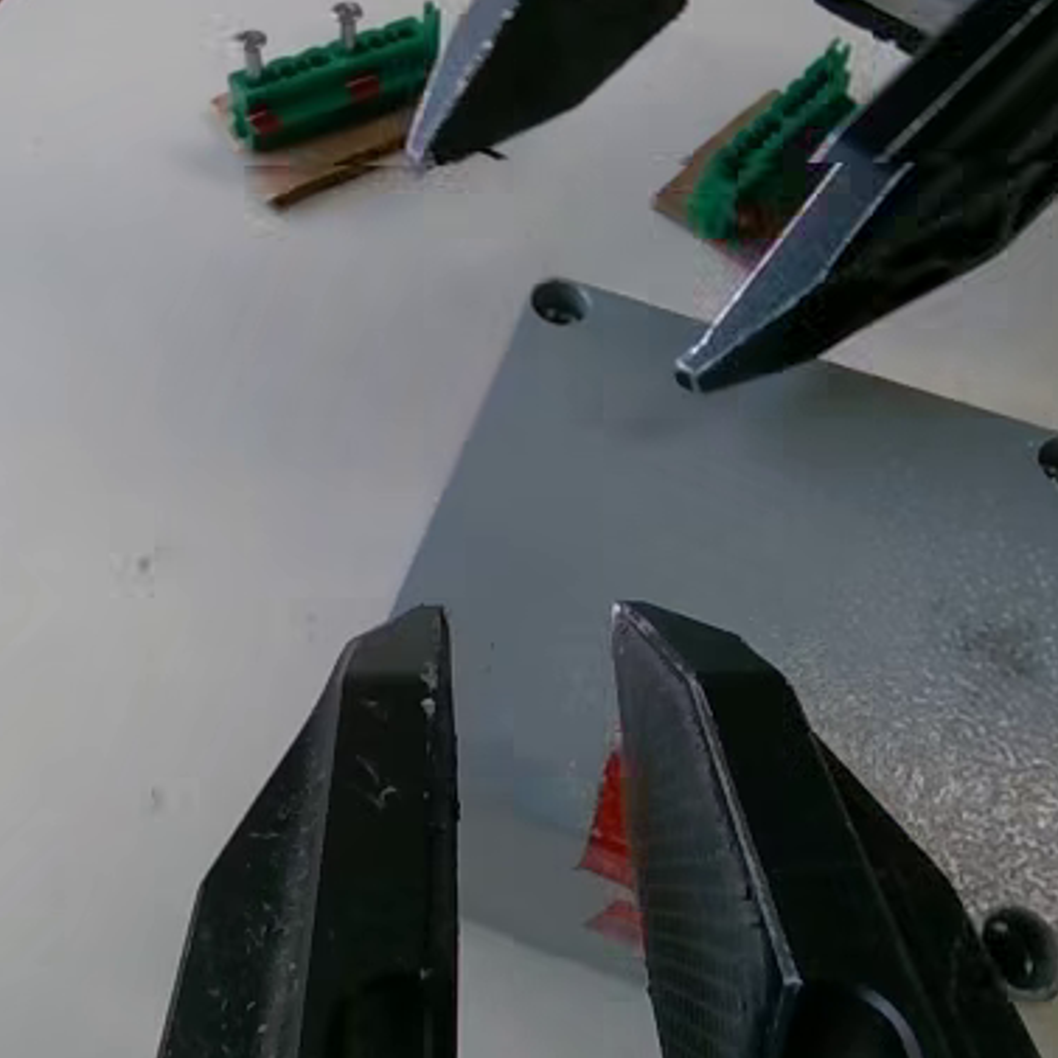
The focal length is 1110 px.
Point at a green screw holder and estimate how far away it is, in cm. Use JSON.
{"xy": [326, 88], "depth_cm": 22.6}
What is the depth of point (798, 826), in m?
0.07
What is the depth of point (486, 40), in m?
0.15
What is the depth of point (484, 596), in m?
0.12
